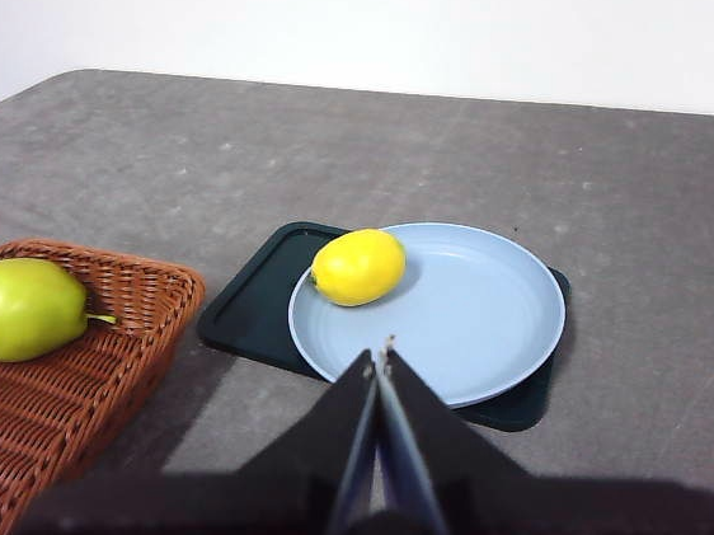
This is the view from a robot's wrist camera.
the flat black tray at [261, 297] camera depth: 18.8 inches.
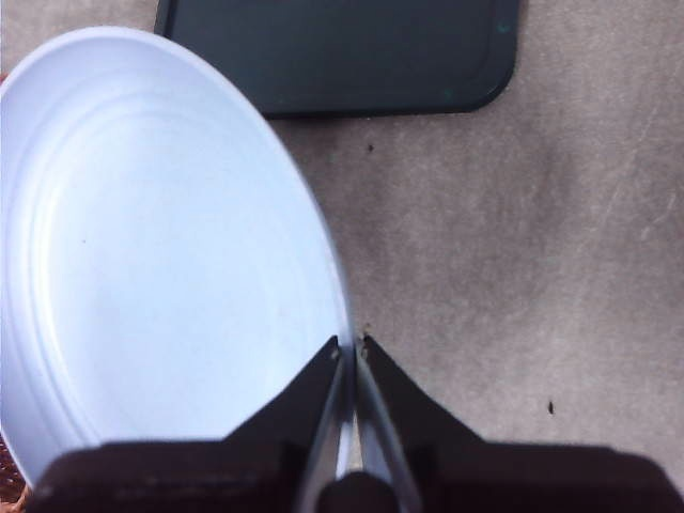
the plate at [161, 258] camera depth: 7.4 inches.
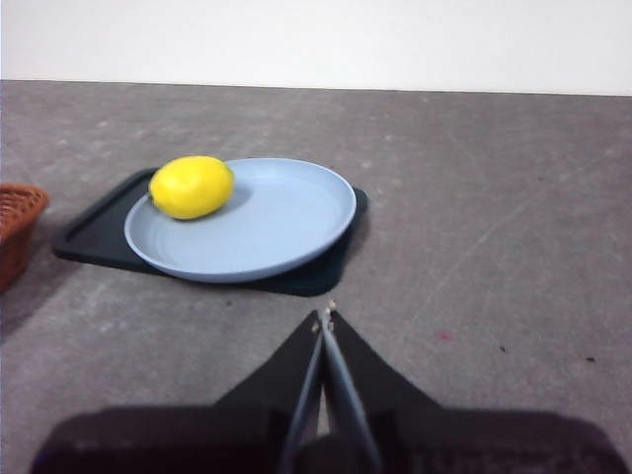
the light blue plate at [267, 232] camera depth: 15.7 inches.
